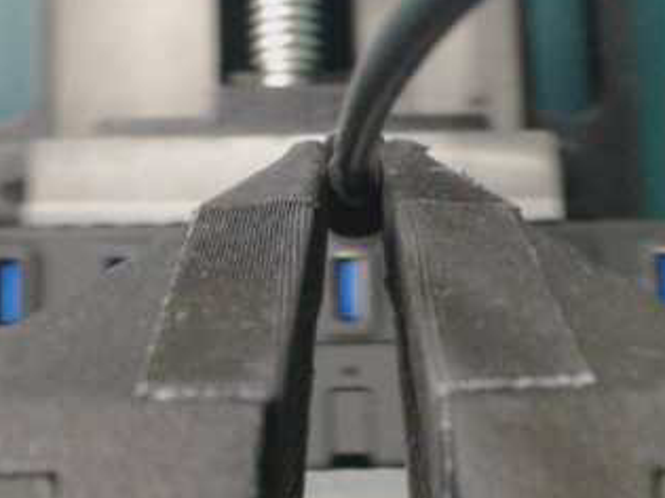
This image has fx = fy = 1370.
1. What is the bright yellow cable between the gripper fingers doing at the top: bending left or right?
It bends right, but it's dark grey, not yellow.
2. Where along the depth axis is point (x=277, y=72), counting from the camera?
I'd estimate 27.6 cm.
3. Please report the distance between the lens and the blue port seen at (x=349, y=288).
It's about 25.7 cm away.
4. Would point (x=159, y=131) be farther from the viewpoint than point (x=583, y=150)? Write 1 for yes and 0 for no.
0
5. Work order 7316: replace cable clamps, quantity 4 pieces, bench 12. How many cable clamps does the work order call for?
The work order calls for 4 pieces.
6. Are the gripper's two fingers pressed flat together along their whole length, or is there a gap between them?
There is a gap between them.
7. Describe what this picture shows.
Two dark gripper fingers hold a dark cable above a dark surface with blue-lined slots, with a silvery metal part and a threaded screw behind.
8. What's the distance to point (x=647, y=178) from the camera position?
Roughly 32.3 cm.
